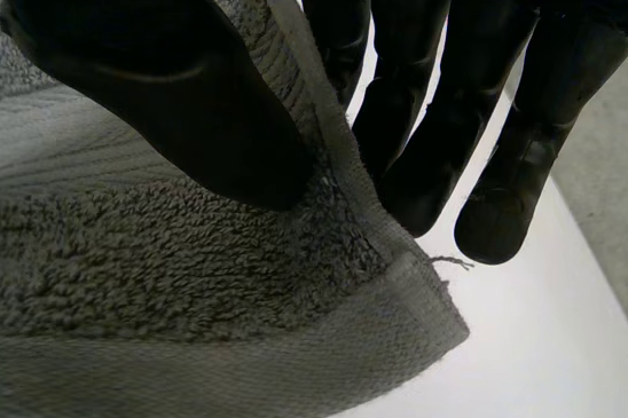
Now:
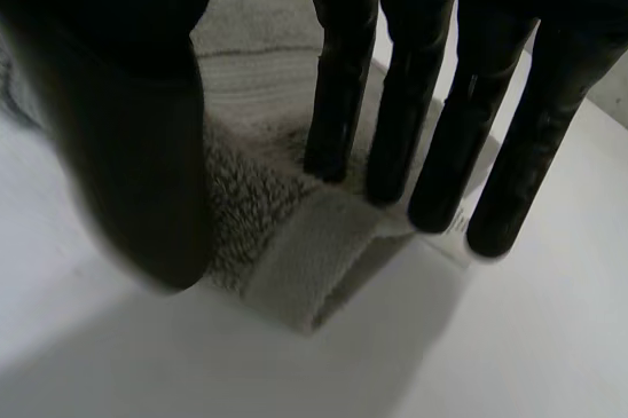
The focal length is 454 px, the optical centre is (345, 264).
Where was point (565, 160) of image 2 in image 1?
[503, 272]
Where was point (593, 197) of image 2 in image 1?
[511, 319]
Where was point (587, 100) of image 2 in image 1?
[563, 203]
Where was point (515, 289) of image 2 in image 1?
out of view
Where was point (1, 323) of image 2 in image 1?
out of view
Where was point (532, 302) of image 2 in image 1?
out of view
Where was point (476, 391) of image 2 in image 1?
out of view
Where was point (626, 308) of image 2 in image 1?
out of view
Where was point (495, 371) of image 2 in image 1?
out of view
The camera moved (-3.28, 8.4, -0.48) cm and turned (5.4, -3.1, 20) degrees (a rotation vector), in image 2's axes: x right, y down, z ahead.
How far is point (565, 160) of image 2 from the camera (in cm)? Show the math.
Match in image 1: (503, 272)
Lens distortion: small
With the camera's turn undone = (503, 272) rotated by (-5.4, 3.1, -20) degrees = (531, 255)
Parallax in y = 255 - 160 = 95 px
Pixels from centre = 255 - 264 = -9 px
Depth = (focal length * move down - pixels from centre * move ahead) / parallax = (454 * 8.4 - (-9) * (-0.48)) / 95 = (3813.6 - 4.32) / 95 = 3809.28 / 95 = 40.1 cm
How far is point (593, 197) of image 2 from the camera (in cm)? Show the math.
Match in image 1: (511, 319)
Lens distortion: small
With the camera's turn undone = (511, 319) rotated by (-5.4, 3.1, -20) degrees = (557, 297)
Parallax in y = 297 - 197 = 100 px
Pixels from centre = 297 - 264 = 33 px
Depth = (focal length * move down - pixels from centre * move ahead) / parallax = (454 * 8.4 - 33 * (-0.48)) / 100 = (3813.6 - (-15.84)) / 100 = 3829.44 / 100 = 38.3 cm
